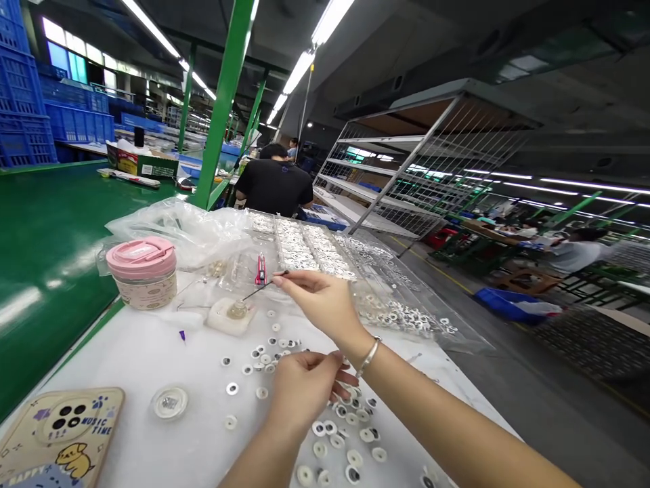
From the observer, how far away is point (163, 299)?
273 mm

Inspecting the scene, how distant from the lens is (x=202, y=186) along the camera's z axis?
2.008 ft

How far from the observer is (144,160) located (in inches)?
31.72

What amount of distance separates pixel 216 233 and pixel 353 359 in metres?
0.35

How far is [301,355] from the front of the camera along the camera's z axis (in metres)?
0.26

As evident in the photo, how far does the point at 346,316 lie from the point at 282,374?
115 mm

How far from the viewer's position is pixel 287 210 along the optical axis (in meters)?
1.33

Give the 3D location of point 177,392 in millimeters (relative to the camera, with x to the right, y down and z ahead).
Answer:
(-161, 222, 199)

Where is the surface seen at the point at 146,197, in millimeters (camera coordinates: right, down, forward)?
(-906, -329, 898)

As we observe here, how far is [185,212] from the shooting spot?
1.341 ft

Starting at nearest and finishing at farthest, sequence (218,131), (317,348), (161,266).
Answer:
(161,266), (317,348), (218,131)

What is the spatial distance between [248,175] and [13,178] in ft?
3.23

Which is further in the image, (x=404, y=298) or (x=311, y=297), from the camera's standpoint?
(x=404, y=298)

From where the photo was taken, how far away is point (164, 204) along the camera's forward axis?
1.294 feet

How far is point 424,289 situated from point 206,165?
84.7 cm

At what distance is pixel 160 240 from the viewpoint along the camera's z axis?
0.838ft

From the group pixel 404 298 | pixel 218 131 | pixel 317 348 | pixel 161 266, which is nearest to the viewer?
pixel 161 266

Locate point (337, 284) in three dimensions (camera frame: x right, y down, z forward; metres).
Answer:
(0.012, 0.061, 0.256)

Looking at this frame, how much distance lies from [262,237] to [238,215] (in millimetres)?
138

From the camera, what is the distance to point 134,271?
0.697 ft

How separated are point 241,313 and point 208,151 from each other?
1.919 ft
